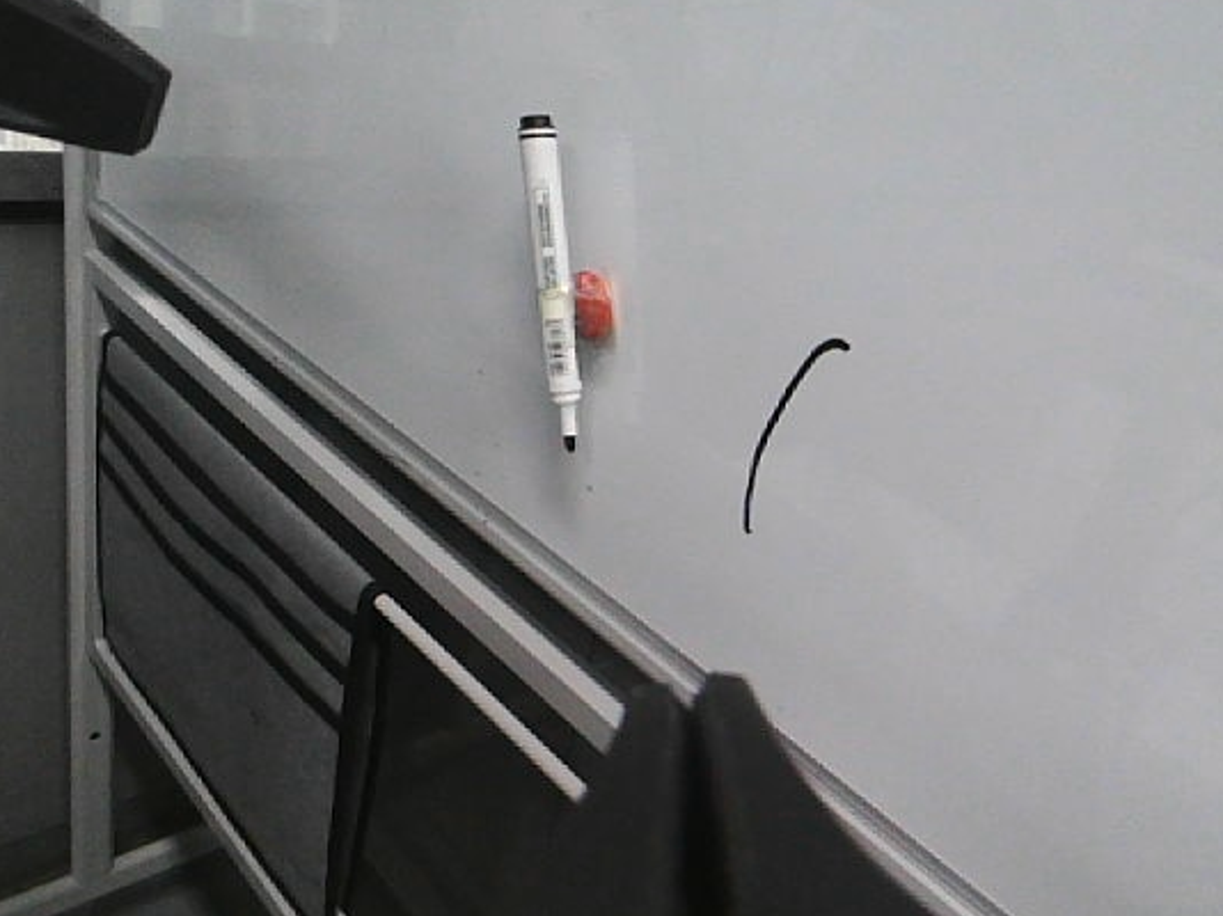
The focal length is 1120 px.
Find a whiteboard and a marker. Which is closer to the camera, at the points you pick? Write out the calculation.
Whiteboard: pixel (1070, 585), depth: about 33.7 cm
Marker: pixel (537, 129), depth: about 44.0 cm
Depths: 33.7 < 44.0
Closer: whiteboard
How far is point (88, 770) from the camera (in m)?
1.107
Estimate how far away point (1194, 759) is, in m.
0.320
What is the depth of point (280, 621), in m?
0.715
